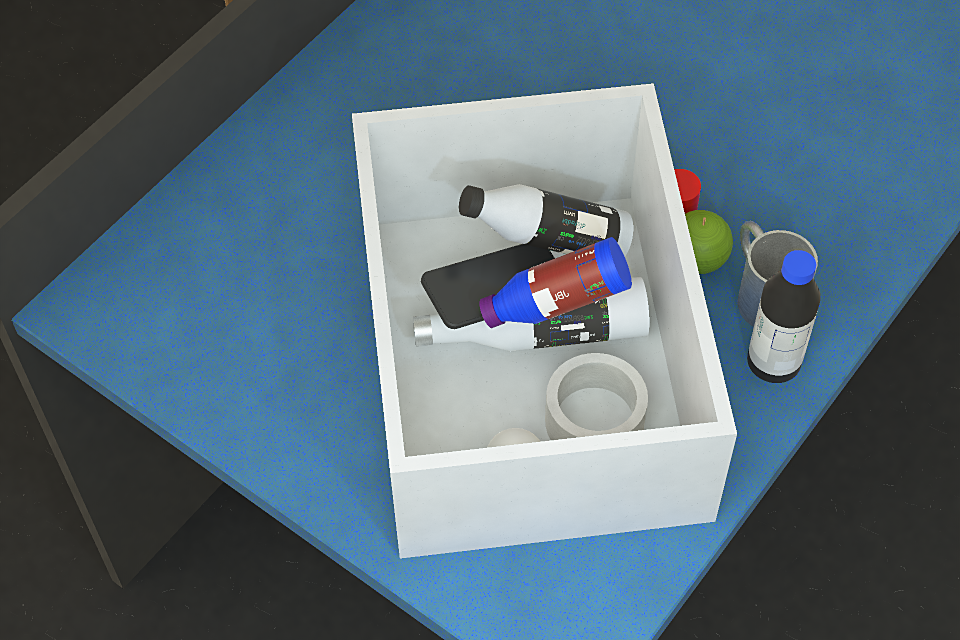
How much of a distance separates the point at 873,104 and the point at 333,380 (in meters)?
0.684

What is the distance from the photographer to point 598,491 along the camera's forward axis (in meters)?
1.499

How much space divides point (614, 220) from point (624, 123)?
0.341 feet

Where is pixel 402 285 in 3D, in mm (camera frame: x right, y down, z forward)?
(-80, -36, 1729)

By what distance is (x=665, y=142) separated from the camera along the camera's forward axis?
1616mm

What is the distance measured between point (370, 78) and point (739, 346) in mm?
527

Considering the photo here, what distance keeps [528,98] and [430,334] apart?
25.2 cm

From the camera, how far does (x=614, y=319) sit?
164.6cm

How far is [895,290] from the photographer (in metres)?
1.725

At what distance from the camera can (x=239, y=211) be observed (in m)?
1.786

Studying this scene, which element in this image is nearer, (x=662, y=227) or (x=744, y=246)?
(x=662, y=227)

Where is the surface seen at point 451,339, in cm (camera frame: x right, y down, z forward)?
(-2.8, 1.9, 165.5)

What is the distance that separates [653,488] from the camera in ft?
4.946

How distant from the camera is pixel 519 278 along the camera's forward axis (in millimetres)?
1563

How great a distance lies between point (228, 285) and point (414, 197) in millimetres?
214

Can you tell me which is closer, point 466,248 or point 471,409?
point 471,409

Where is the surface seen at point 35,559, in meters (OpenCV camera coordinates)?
(-0.607, 0.327, 2.282)

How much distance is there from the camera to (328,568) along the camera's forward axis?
7.451 feet

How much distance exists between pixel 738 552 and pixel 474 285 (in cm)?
82.7

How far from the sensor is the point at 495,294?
5.317ft
